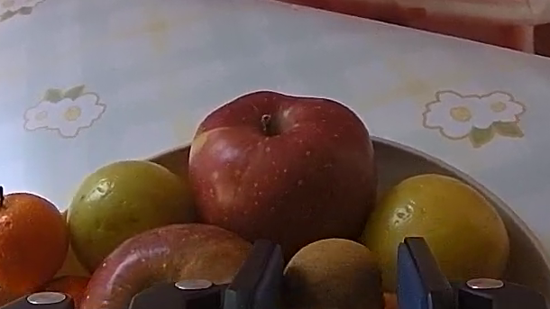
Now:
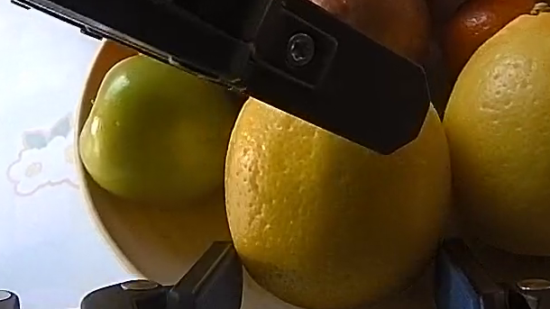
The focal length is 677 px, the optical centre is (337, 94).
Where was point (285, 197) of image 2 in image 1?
out of view
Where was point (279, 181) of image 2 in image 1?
out of view
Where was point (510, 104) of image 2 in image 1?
out of view
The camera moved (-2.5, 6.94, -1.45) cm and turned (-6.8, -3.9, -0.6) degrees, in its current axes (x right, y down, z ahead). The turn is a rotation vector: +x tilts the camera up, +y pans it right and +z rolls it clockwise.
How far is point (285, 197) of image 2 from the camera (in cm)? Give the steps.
In image 1: out of view, so can't triangulate
Estimated depth ≈ 12.5 cm
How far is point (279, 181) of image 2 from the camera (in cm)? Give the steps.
In image 1: out of view, so can't triangulate
Estimated depth ≈ 12.5 cm
